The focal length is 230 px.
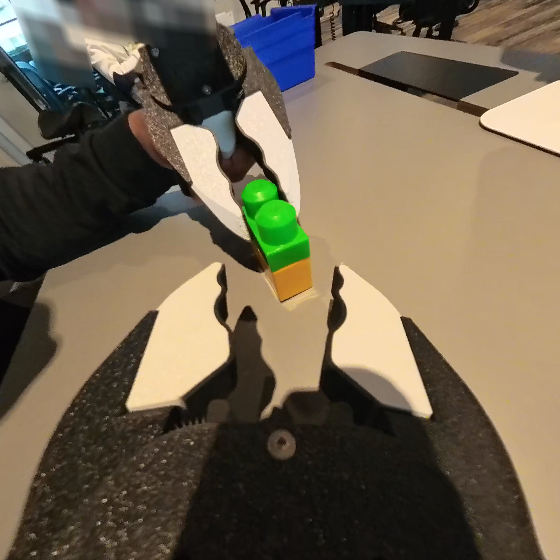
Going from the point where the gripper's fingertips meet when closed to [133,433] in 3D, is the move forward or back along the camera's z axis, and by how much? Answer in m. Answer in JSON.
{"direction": "back", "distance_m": 0.090}

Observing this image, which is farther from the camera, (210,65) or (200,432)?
(210,65)

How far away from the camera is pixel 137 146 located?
23.7cm

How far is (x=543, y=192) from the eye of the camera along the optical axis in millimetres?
200

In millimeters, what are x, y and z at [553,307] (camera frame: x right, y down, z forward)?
(173, 17, 149)

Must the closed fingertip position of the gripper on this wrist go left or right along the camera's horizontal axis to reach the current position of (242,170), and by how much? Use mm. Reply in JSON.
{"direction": "left", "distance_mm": 36}

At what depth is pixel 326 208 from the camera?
255 millimetres

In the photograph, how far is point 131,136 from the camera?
23.4 centimetres

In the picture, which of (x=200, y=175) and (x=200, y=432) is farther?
(x=200, y=175)

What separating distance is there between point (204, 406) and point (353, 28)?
3791 millimetres

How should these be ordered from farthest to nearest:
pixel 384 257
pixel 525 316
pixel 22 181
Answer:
pixel 22 181 > pixel 384 257 > pixel 525 316

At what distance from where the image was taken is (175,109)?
6.47 inches

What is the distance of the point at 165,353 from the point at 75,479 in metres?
0.031

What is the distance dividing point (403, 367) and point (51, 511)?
0.274 ft

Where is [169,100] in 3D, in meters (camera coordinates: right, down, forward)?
(-0.077, -0.124, 0.162)

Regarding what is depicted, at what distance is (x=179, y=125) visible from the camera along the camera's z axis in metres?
0.167

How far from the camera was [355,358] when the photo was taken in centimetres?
7.1

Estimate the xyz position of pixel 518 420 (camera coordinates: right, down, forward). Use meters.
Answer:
(0.125, 0.073, 0.123)

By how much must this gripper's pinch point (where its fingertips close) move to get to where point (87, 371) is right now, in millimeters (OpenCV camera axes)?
(-168, 91, 63)

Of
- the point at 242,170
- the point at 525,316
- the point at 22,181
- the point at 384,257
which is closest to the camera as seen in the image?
the point at 525,316

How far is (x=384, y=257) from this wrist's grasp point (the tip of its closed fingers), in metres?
0.107

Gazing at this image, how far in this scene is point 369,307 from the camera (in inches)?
3.59

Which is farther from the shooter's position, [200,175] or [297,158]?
[297,158]

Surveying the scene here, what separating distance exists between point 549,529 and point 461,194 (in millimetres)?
230

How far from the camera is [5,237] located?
0.264m

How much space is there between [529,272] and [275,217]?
0.182 metres

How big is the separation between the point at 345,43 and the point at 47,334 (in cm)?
85.7
